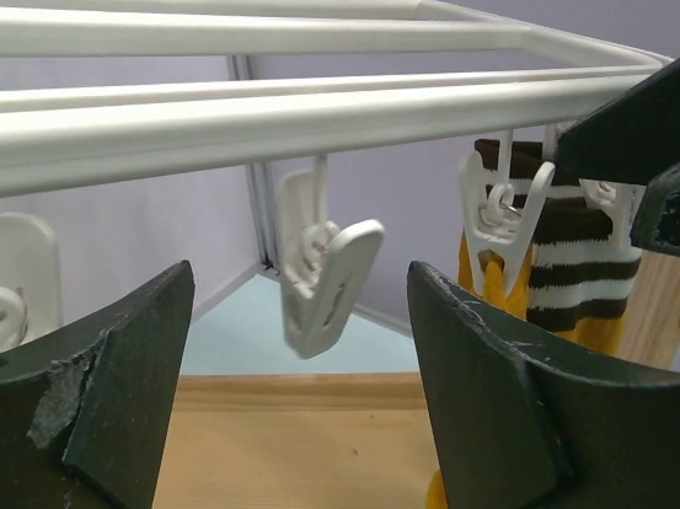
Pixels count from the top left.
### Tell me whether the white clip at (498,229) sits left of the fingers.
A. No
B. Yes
A

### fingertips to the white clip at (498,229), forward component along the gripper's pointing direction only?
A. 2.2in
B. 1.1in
B

